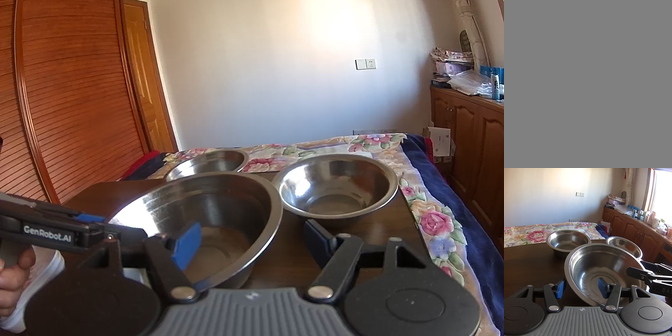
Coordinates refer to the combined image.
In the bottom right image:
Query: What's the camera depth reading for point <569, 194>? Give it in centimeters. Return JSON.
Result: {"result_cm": 168.1}
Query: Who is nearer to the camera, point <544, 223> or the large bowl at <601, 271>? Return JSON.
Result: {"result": "large bowl at <601, 271>"}
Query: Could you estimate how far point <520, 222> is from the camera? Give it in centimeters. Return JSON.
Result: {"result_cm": 158.2}
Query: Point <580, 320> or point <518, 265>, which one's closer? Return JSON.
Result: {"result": "point <580, 320>"}
